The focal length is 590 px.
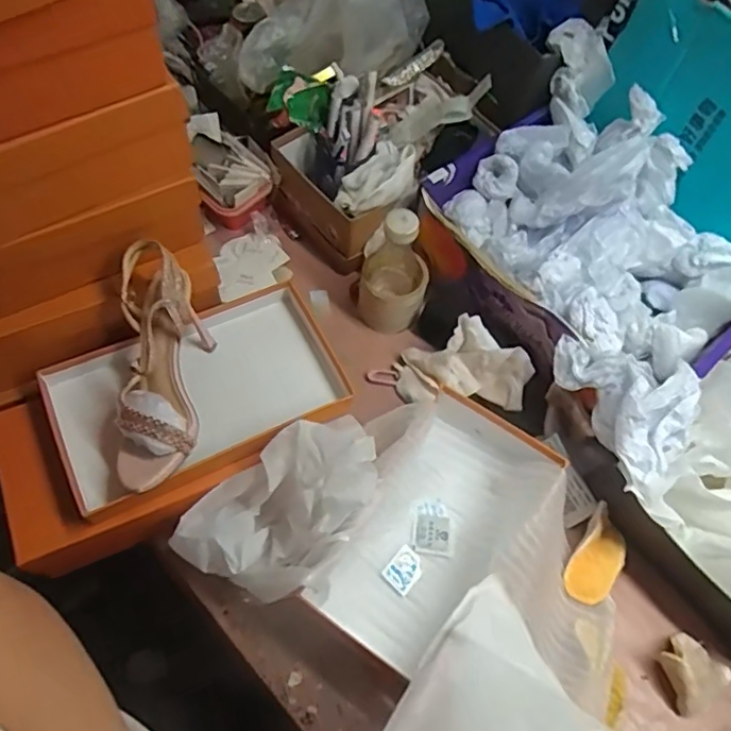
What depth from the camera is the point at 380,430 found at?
0.682 metres

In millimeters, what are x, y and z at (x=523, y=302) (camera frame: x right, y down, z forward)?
(191, -76, 719)

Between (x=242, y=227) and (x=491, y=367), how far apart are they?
0.420 metres

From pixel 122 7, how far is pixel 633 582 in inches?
29.71

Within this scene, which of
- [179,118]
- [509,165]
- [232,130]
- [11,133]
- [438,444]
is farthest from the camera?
[232,130]

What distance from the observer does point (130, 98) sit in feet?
1.634

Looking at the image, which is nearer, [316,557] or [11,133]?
[11,133]

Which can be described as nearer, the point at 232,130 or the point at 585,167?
the point at 585,167

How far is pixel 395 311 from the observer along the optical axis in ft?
2.579

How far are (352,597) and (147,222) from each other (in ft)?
1.460

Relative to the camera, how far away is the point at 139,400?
58.7cm

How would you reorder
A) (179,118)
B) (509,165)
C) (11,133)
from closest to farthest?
(11,133)
(179,118)
(509,165)

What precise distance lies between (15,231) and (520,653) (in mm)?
527

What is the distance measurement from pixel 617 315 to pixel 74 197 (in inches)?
23.57

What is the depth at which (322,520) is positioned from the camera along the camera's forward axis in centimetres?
59.6

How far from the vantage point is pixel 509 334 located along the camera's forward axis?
767mm

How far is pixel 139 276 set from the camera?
63.1 centimetres

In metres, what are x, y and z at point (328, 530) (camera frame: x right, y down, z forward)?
(-0.037, 0.166, 0.595)

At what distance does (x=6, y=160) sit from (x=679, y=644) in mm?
792

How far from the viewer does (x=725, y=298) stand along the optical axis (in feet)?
2.399

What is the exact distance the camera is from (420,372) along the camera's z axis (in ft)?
2.543

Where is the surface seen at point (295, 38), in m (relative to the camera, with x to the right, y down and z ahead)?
(-0.096, -0.453, 0.824)

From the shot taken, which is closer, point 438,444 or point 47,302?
point 47,302
